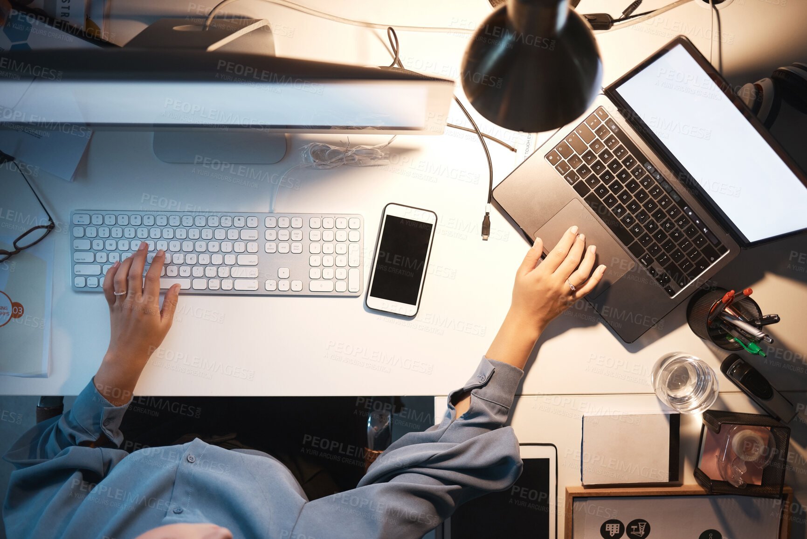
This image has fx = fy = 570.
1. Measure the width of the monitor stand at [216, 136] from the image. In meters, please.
0.203 m
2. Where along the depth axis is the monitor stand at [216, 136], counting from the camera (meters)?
0.819 m
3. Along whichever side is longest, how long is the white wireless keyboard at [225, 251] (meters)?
0.413 m
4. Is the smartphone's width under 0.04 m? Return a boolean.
False
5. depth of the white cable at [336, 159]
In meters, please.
0.831 m
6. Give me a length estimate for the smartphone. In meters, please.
0.155 m
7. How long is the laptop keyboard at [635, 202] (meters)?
0.263 m
